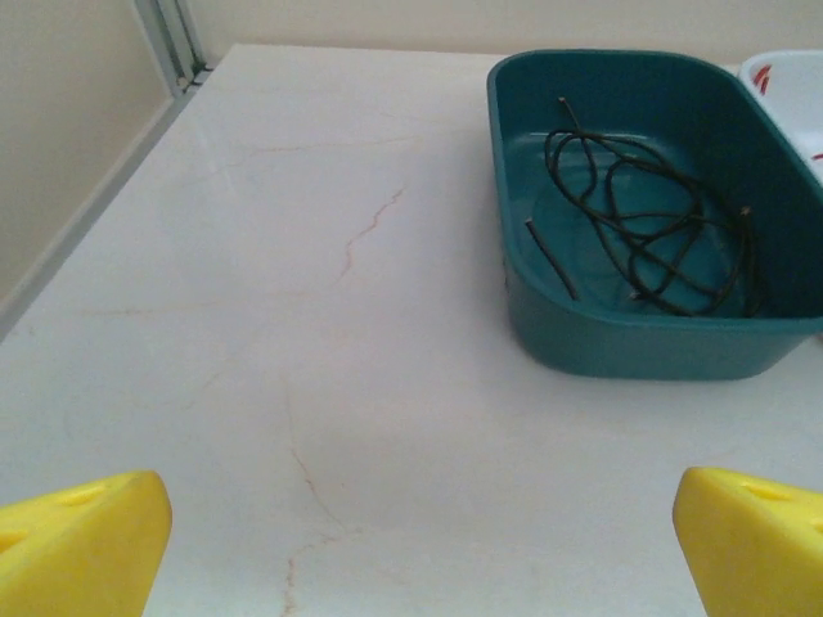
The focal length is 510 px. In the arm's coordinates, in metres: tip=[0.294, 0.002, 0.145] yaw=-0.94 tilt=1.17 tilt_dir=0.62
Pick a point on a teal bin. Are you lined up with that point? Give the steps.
Teal bin: at (678, 103)
Where the gripper would land if it went straight down: below the picture
Error right in the picture ~ 0.185 m
Error up in the picture ~ 0.301 m
Picture right, in the arm's axes = (cos(yaw), sin(yaw)) = (cos(-0.94), sin(-0.94)) = (0.590, -0.808)
Picture up, in the arm's axes = (-sin(yaw), cos(yaw)) = (0.808, 0.590)
Move = error right * picture right + error up * picture up = 0.185 * (0.590, -0.808) + 0.301 * (0.808, 0.590) = (0.352, 0.028) m
Target = tip + move = (0.294, 0.002) + (0.352, 0.028) = (0.646, 0.030) m
Length of the move = sqrt(0.352**2 + 0.028**2) = 0.353 m
Lined up (within 0.02 m)? 0.353 >= 0.02, so no
